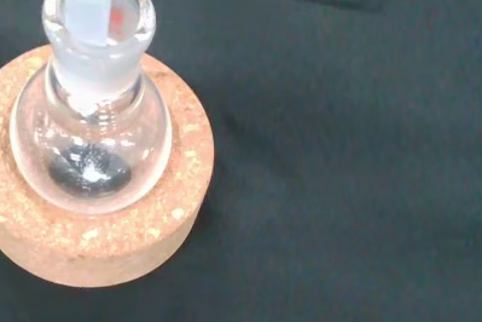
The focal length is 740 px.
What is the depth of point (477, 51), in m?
0.30
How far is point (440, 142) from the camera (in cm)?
28.4
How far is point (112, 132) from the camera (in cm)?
21.4
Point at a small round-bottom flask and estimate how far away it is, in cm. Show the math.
Location: (91, 121)
Opposite edges: (16, 99), (161, 97)
Apparent span = sqrt((161 - 16)^2 + (99 - 97)^2) = 145 px
Real span ≈ 4.4 cm
Depth = focal length * real span / apparent span = 740 * 4.4 / 145 = 22.5 cm
